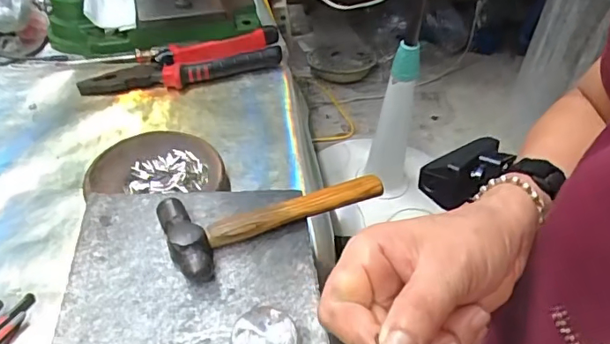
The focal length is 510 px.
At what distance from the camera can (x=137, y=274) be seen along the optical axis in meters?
0.31

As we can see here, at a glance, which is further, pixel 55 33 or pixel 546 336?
pixel 55 33

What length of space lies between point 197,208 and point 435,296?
0.625 feet

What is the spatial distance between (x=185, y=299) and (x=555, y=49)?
1.08m

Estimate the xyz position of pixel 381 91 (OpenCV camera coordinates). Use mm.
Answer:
(227, -240, 1510)

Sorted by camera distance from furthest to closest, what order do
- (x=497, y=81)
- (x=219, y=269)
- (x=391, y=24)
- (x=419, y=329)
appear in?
1. (x=391, y=24)
2. (x=497, y=81)
3. (x=219, y=269)
4. (x=419, y=329)

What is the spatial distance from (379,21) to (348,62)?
268 millimetres

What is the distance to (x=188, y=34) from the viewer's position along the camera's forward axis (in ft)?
2.00

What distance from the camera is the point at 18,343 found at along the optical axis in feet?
1.10

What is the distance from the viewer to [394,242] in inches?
9.88

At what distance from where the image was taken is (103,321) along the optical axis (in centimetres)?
28.7

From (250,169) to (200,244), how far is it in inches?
6.66

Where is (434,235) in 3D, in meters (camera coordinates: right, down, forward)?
(0.064, 0.031, 0.250)

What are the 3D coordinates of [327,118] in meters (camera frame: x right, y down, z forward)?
(0.062, -0.148, 1.404)

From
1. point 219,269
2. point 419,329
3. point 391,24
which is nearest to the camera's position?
point 419,329

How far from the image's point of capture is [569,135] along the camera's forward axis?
13.83 inches

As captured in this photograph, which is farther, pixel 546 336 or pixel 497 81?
pixel 497 81

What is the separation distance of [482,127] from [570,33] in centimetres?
35.7

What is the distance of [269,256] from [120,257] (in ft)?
0.31

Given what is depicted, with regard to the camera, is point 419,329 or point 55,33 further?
point 55,33

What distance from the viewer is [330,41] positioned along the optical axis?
1.60m

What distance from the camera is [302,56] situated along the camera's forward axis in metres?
1.60

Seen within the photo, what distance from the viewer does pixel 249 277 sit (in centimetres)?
31.3
